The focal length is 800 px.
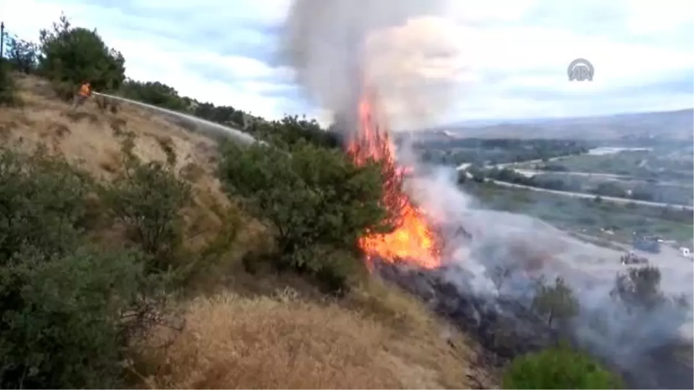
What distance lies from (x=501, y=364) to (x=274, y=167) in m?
7.60

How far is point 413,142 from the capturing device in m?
30.6

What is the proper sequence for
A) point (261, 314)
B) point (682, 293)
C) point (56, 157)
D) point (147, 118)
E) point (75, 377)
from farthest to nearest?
point (147, 118)
point (682, 293)
point (56, 157)
point (261, 314)
point (75, 377)

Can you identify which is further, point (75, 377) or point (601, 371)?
point (601, 371)

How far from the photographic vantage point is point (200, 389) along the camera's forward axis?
1048 centimetres

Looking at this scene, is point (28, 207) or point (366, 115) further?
point (366, 115)

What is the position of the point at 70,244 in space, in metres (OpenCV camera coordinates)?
(-3.44, 0.61, 10.00)

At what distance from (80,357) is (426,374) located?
29.2 feet

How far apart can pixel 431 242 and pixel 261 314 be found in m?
13.5

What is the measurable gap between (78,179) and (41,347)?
26.1 ft

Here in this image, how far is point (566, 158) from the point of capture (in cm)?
3170

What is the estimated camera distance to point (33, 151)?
2000 centimetres

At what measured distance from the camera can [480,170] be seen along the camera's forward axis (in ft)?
109

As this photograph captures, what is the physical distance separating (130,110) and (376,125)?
13.9 meters

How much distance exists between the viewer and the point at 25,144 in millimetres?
21406

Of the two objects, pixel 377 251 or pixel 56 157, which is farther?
pixel 377 251

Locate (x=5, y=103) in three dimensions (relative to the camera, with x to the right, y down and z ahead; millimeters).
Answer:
(-11748, -3163, 27656)

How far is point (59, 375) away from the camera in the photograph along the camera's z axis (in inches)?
330

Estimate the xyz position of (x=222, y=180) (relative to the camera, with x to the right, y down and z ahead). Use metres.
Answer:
(-3.54, -0.41, 22.86)

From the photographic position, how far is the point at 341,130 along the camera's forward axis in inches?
1164

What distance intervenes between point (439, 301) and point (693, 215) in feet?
33.6

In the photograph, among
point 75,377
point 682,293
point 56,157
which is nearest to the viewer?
point 75,377

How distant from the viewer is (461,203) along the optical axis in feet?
105
